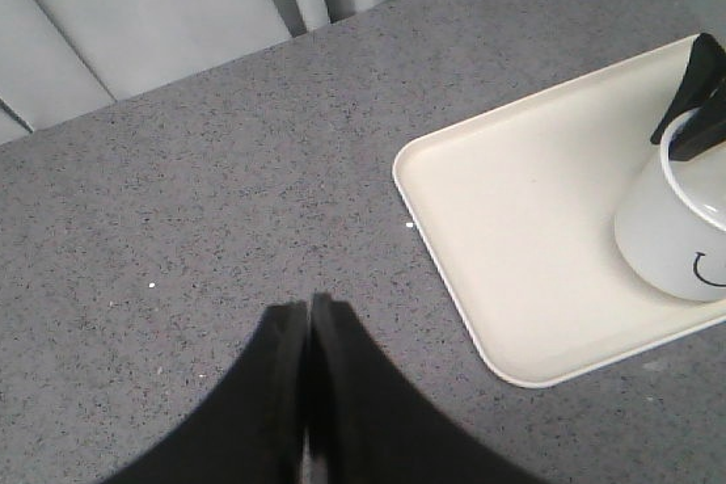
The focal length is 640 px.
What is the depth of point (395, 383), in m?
0.083
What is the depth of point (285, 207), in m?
0.539
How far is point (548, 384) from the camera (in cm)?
41.0
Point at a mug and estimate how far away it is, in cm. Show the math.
Location: (671, 211)
Edge pixels: (670, 125), (670, 293)
Apparent span = 293 - 125 = 168 px
Physical span ≈ 10.4 cm
Distance = focal length · physical span / apparent span = 640 · 10.4 / 168 = 39.6 cm
